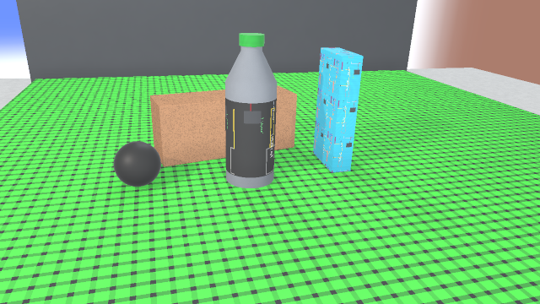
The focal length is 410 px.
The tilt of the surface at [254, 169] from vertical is 0 deg.
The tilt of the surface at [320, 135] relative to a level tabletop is 90 deg.
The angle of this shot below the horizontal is 22 deg.
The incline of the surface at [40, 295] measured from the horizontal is 0 deg.
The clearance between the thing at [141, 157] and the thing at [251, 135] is 0.08 metres.
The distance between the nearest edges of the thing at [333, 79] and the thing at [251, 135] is 0.08 metres.
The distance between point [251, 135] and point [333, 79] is 0.14 metres.
